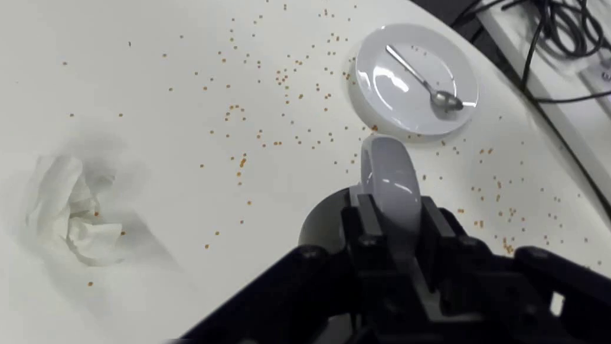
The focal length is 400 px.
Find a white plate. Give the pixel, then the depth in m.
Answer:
[379,109], 0.550 m

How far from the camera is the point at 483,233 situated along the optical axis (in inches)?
20.70

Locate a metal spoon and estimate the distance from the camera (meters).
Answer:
(412, 71), 0.596 meters

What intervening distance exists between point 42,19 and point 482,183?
0.619m

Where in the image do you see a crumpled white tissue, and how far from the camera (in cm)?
(69,216), 42.2 cm

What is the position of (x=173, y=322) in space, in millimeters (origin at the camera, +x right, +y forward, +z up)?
(-138, 427, -158)

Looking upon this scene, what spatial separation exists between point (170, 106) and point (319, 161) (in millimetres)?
200

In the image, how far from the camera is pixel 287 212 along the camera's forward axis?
49.0cm

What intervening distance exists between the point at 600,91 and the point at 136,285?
2.290 ft

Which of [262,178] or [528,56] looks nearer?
[262,178]

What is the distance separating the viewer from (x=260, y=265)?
0.462 metres

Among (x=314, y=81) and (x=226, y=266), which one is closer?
(x=226, y=266)

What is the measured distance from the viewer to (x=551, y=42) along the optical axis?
621 mm

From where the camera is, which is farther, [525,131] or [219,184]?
[525,131]

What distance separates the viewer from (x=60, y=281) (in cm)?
42.3

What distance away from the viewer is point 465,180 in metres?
0.549

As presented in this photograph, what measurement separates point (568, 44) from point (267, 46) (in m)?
0.468

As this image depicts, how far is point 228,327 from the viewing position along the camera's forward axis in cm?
9.1

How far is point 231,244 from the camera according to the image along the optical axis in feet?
1.524

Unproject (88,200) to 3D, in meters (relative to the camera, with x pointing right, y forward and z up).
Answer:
(-0.235, 0.444, -0.030)
